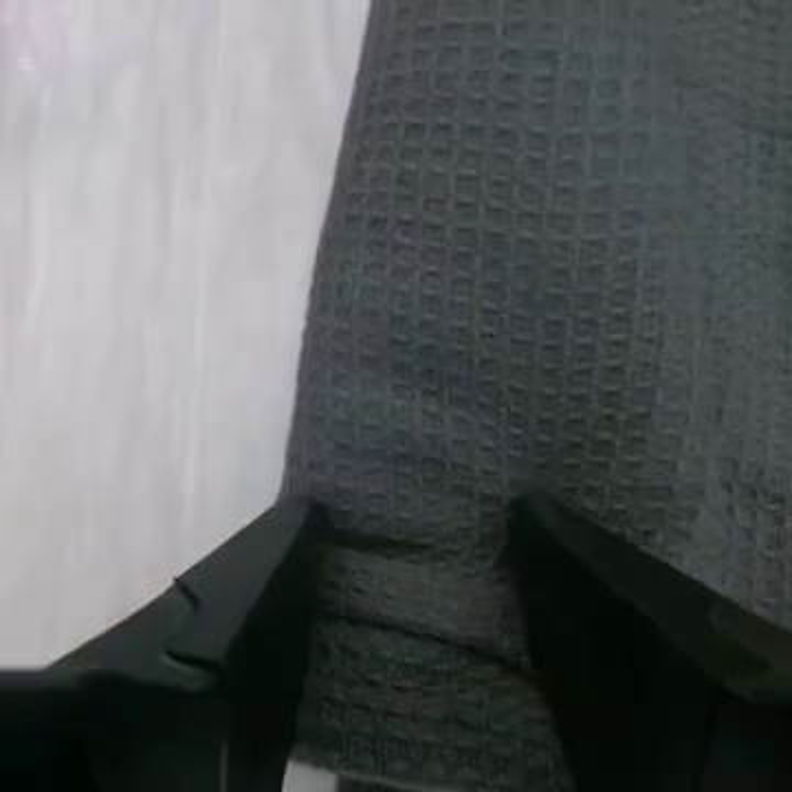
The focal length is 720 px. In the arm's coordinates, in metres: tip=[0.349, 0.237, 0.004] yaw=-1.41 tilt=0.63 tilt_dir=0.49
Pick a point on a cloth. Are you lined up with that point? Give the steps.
Cloth: pixel (408, 540)
Spot straight below the gripper: (421, 519)
Offset right in the image: about -0.002 m
Offset up in the image: about -0.004 m
Image right, in the arm's axes = (cos(yaw), sin(yaw)) = (cos(-1.41), sin(-1.41)) = (0.160, -0.987)
Image up, in the arm's axes = (-sin(yaw), cos(yaw)) = (0.987, 0.160)
Move = offset right * image right + offset up * image up = -0.002 * (0.160, -0.987) + (-0.004) * (0.987, 0.160) = (-0.004, 0.001) m
New position = tip + move = (0.349, 0.237) + (-0.004, 0.001) = (0.345, 0.238) m
Length of the move = sqrt((-0.004)^2 + 0.001^2) = 0.004 m
Lined up (within 0.02 m)? 0.004 < 0.02, so yes
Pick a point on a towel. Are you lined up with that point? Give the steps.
Towel: pixel (683, 289)
Spot straight below the gripper: (421, 519)
Offset right in the image: about 0.040 m
Offset up in the image: about 0.034 m
Image right, in the arm's axes = (cos(yaw), sin(yaw)) = (cos(-1.41), sin(-1.41)) = (0.160, -0.987)
Image up, in the arm's axes = (-sin(yaw), cos(yaw)) = (0.987, 0.160)
Move = offset right * image right + offset up * image up = 0.040 * (0.160, -0.987) + 0.034 * (0.987, 0.160) = (0.040, -0.034) m
New position = tip + move = (0.349, 0.237) + (0.040, -0.034) = (0.389, 0.203) m
Length of the move = sqrt(0.040^2 + (-0.034)^2) = 0.052 m
Lined up (within 0.02 m)? 0.052 >= 0.02, so no
